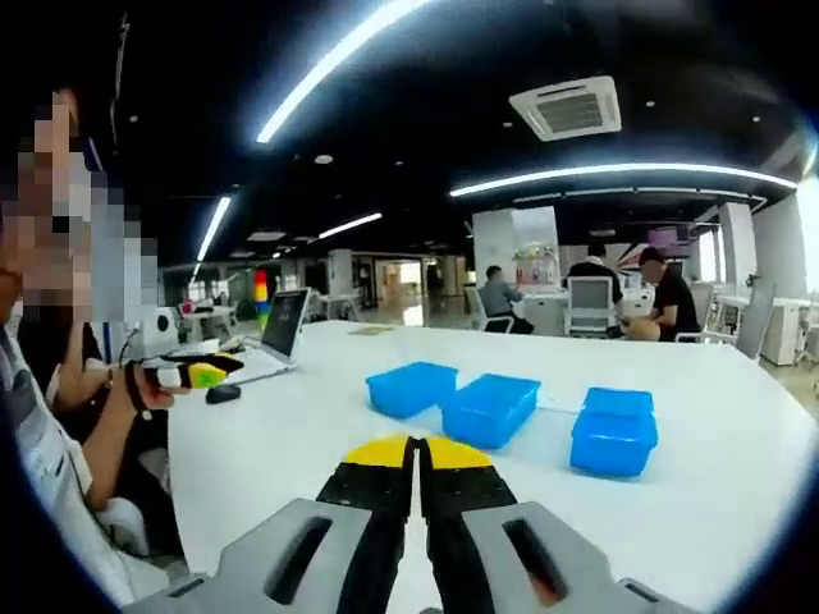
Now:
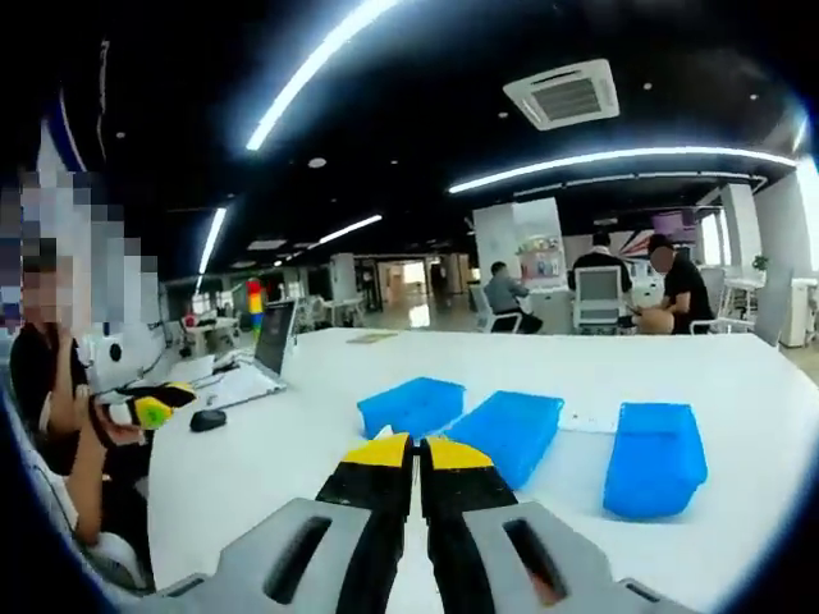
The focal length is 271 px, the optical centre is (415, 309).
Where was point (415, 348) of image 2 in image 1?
[413, 340]
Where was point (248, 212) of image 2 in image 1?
[252, 203]
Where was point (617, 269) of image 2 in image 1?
[608, 279]
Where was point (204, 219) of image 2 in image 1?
[207, 207]
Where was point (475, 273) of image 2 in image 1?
[471, 276]
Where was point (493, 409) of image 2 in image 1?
[481, 388]
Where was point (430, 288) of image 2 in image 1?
[425, 289]
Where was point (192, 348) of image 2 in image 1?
[188, 334]
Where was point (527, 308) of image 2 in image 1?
[520, 313]
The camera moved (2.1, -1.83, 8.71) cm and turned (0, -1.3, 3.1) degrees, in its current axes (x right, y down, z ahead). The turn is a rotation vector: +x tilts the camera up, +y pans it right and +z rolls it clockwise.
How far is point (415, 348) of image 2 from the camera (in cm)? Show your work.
In image 1: (413, 340)
Lens distortion: small
Without the rotation = (413, 340) rotated by (0, 1.3, -3.1) degrees = (421, 340)
Disparity in y = 340 - 348 = -8 px, too small to triangulate
Estimated depth ≈ 103.2 cm
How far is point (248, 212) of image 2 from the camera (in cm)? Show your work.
In image 1: (252, 203)
Lens distortion: too large to triangulate
Estimated depth ≈ 376.2 cm
